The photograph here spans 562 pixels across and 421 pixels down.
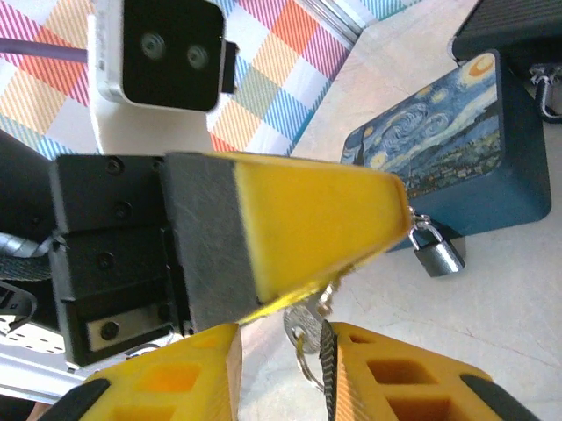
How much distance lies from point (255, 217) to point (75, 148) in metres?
0.718

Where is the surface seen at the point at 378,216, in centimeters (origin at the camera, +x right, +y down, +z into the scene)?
(2.4, 0.1, 8.0)

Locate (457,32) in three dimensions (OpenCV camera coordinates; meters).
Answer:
(0.181, -0.179, 0.342)

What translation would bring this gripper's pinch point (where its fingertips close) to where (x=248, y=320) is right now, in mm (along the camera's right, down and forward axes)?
(-9, -7, -3)

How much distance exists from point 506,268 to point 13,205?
31.6 centimetres

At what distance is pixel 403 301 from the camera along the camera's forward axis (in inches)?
12.85

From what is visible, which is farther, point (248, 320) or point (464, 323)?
point (464, 323)

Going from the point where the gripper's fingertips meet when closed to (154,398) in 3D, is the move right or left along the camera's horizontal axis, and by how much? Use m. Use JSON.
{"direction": "left", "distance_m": 0.022}

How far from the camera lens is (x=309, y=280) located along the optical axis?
0.080 meters

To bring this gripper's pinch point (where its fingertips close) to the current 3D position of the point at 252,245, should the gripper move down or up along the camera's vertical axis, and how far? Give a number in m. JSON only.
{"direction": "up", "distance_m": 0.027}

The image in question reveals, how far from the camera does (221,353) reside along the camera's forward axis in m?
0.072

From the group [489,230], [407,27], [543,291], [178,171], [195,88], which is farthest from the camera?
[407,27]

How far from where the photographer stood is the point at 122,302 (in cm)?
11.5

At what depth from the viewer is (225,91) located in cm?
14.9

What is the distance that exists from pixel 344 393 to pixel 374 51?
701 mm

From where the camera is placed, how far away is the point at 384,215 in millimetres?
80

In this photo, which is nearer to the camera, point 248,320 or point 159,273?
point 248,320

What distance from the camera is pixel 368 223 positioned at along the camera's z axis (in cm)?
8.0

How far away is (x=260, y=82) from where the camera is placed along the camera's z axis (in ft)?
2.557

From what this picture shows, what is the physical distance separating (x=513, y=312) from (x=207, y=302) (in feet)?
0.797

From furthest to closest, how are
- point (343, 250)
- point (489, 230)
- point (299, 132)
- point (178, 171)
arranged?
point (299, 132) > point (489, 230) > point (178, 171) > point (343, 250)

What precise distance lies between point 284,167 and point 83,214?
0.212ft

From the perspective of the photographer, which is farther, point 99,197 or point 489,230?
point 489,230

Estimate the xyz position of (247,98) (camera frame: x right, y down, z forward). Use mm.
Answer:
(-67, -255, 776)

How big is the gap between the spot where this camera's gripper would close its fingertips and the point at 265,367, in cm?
40.1

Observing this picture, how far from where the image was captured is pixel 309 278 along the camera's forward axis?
0.080 m

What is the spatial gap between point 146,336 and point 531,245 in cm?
27.3
